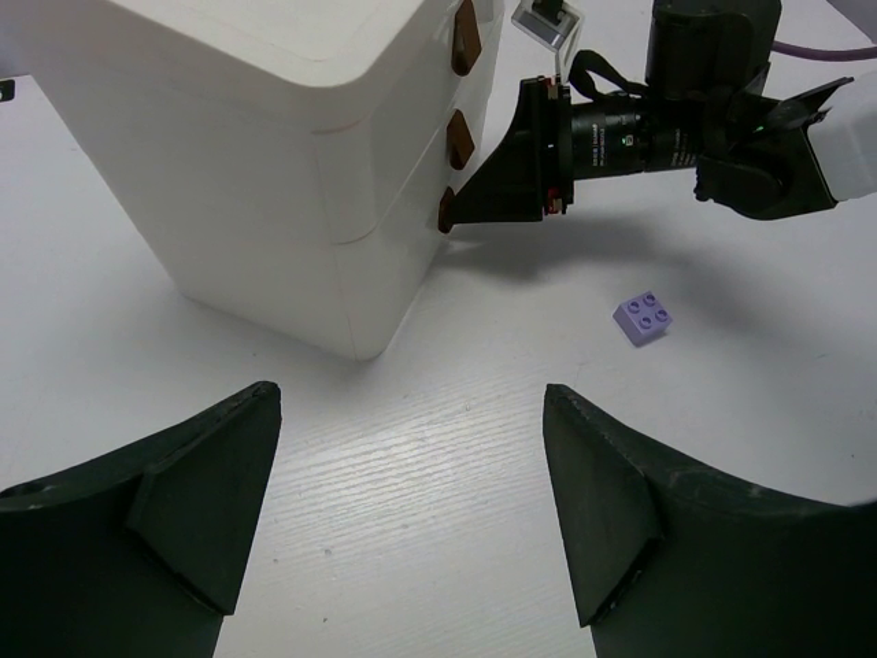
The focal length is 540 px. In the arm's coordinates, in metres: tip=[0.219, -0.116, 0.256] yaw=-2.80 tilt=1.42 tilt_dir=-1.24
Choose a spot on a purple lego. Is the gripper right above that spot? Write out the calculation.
Purple lego: at (640, 315)
Spot straight below the gripper: (398, 544)
Offset right in the image ≈ 0.190 m
Offset up in the image ≈ 0.172 m
Image right, in the arm's axes = (cos(yaw), sin(yaw)) = (cos(-2.80), sin(-2.80)) = (-0.942, -0.335)
Image up, in the arm's axes = (-sin(yaw), cos(yaw)) = (0.335, -0.942)
Move = offset right * image right + offset up * image up = 0.190 * (-0.942, -0.335) + 0.172 * (0.335, -0.942) = (-0.121, -0.226) m
Target = tip + move = (0.219, -0.116) + (-0.121, -0.226) = (0.098, -0.342) m
Distance to move = sqrt((-0.121)^2 + (-0.226)^2) = 0.256 m
Lined up (within 0.02 m)? 0.256 >= 0.02, so no
